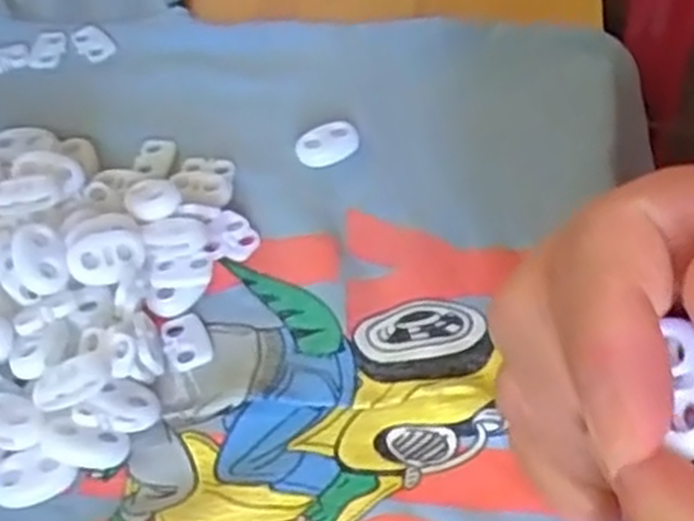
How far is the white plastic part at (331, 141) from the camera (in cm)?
31.0
